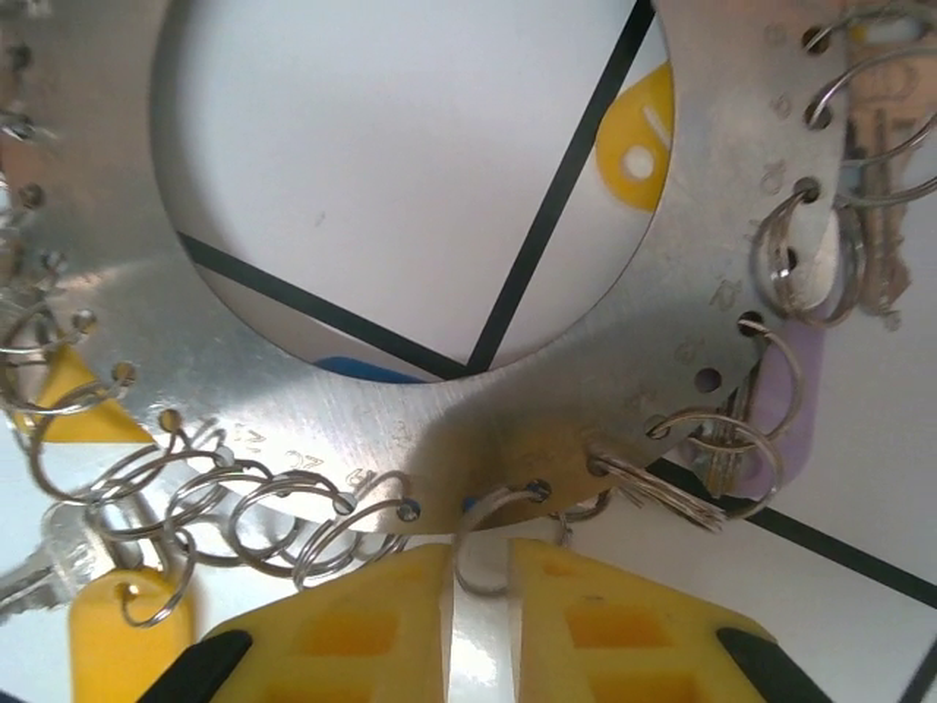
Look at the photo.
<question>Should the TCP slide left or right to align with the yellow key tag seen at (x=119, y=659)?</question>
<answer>left</answer>
